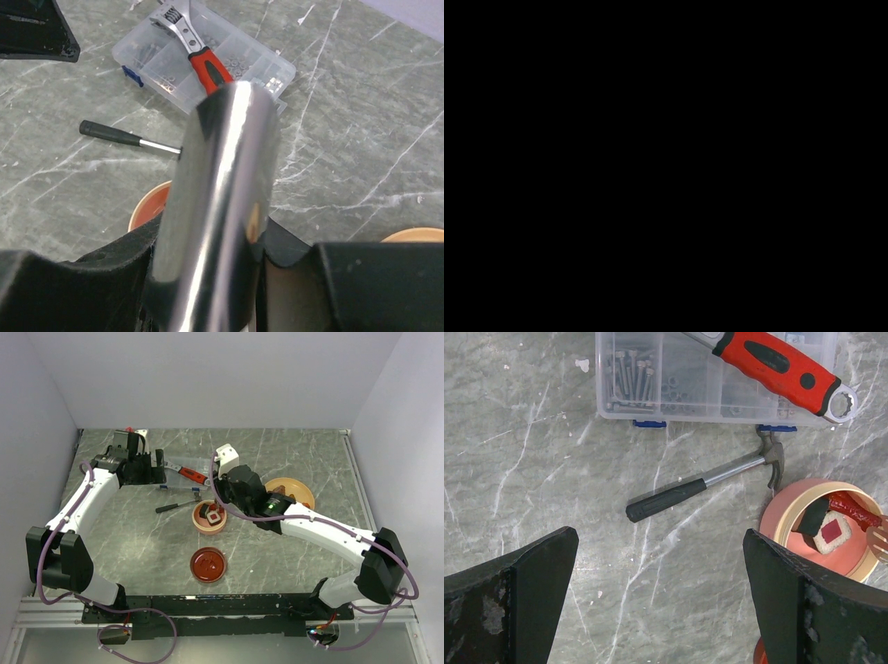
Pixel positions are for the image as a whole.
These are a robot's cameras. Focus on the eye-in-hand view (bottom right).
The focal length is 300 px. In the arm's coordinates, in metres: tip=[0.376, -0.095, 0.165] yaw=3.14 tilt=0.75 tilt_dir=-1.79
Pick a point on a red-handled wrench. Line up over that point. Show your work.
Red-handled wrench: pixel (781, 363)
Spot straight below the gripper: (634, 491)
Gap right in the image ≈ 0.110 m
Gap up in the image ≈ 0.108 m
Image right, in the arm's axes = (cos(yaw), sin(yaw)) = (cos(3.14), sin(3.14)) = (-1.000, 0.002)
Image up, in the arm's axes = (-sin(yaw), cos(yaw)) = (-0.002, -1.000)
Move = gap right × image right + gap up × image up = 0.110 × (-1.000, 0.002) + 0.108 × (-0.002, -1.000) = (-0.110, -0.108) m
New position = tip + move = (0.376, -0.095) + (-0.110, -0.108) = (0.266, -0.203) m
Length of the move = √((-0.110)² + (-0.108)²) = 0.154 m
Lined up to begin with (within 0.02 m)? 0.154 ≥ 0.02, so no
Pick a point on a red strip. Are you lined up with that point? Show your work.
Red strip: pixel (855, 511)
Spot straight below the gripper: (634, 491)
Gap right in the image ≈ 0.214 m
Gap up in the image ≈ -0.018 m
Image right, in the arm's axes = (cos(yaw), sin(yaw)) = (cos(3.14), sin(3.14)) = (-1.000, 0.002)
Image up, in the arm's axes = (-sin(yaw), cos(yaw)) = (-0.002, -1.000)
Move = gap right × image right + gap up × image up = 0.214 × (-1.000, 0.002) + (-0.018) × (-0.002, -1.000) = (-0.214, 0.018) m
New position = tip + move = (0.376, -0.095) + (-0.214, 0.018) = (0.162, -0.077) m
Length of the move = √((-0.214)² + 0.018²) = 0.215 m
Lined up (within 0.02 m)? 0.215 ≥ 0.02, so no
